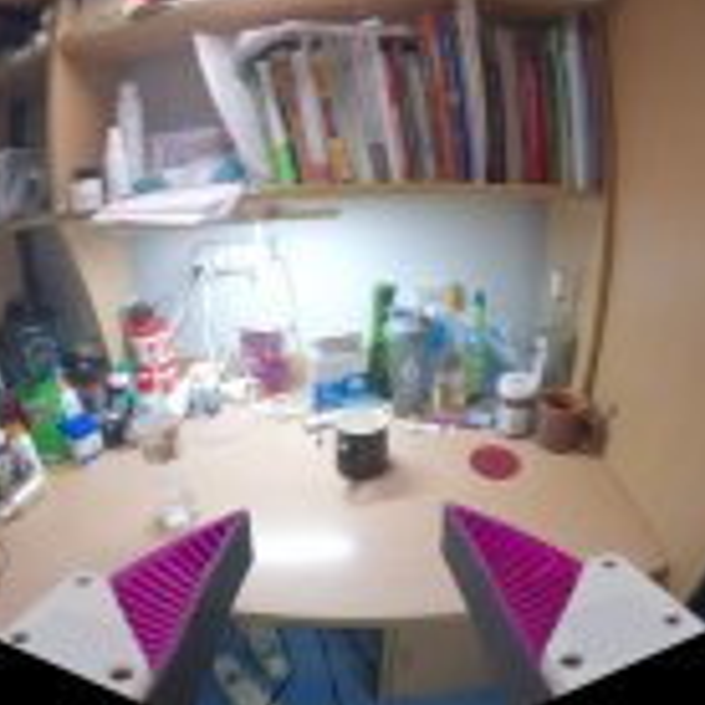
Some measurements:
At which pixel can you see a dark cup, and how far away, in millimetres? (x=360, y=447), 723 mm
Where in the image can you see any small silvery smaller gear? I can't tell, because I don't see any small silvery smaller gear.
Point to a bookshelf, then give the depth in millimetres. (x=334, y=120), 660 mm
At which pixel can you see the worktop, and how far away, in millimetres? (x=309, y=538), 618 mm
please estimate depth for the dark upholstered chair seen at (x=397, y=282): I can't tell, because I don't see any dark upholstered chair.
